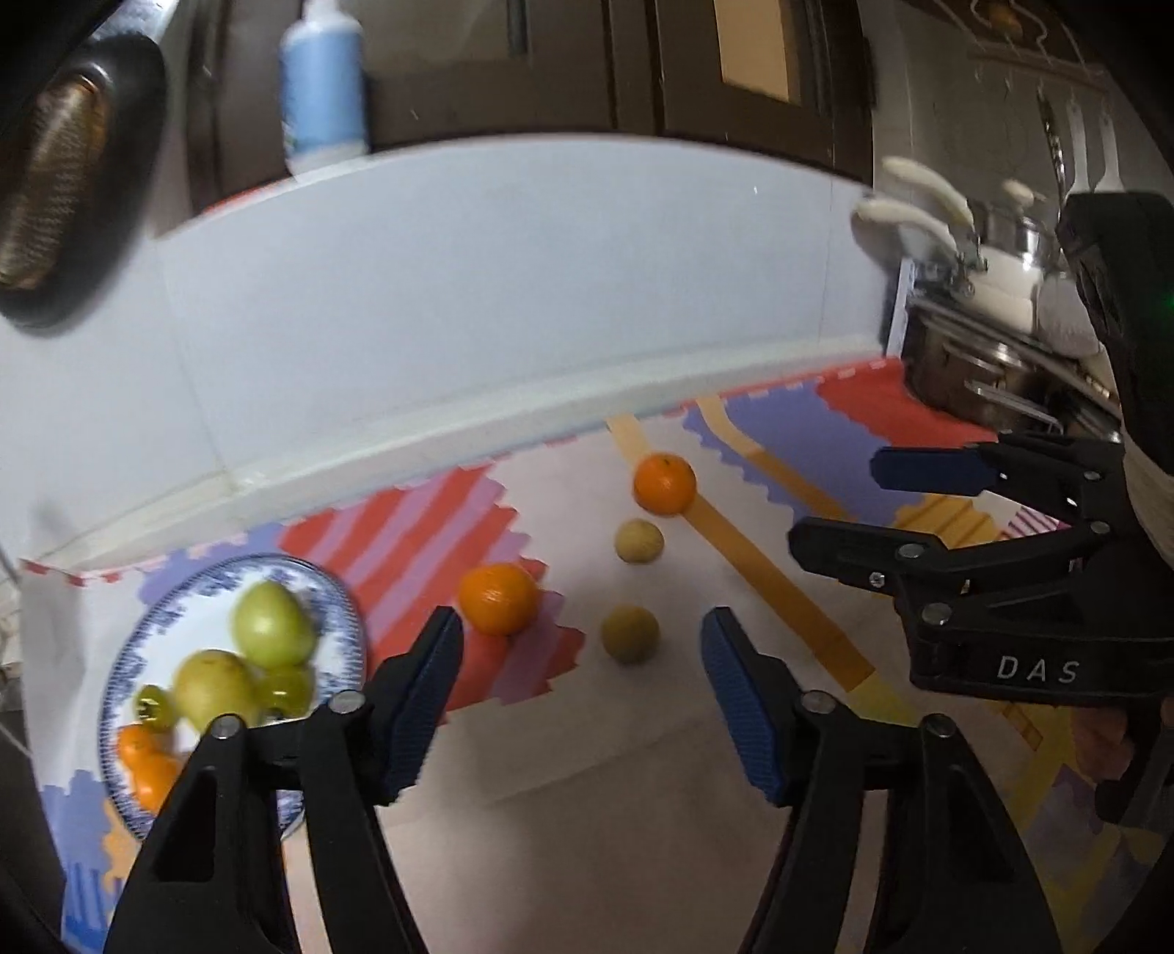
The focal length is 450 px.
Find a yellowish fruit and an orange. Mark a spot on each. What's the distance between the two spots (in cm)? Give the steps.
Yellowish fruit: pixel (629, 634), depth: about 19.8 cm
Orange: pixel (499, 597), depth: about 20.4 cm
Gap across the image: about 6.2 cm
Depth gap = 20.4 - 19.8 = 0.6 cm
Distance = sqrt(gap across the image^2 + depth gap^2) = sqrt(6.2^2 + 0.6^2) = 6.2 cm
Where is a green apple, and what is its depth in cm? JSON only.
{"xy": [271, 624], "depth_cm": 17.9}
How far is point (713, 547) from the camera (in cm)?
26.6
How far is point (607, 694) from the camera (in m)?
0.193
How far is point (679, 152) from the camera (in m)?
0.266
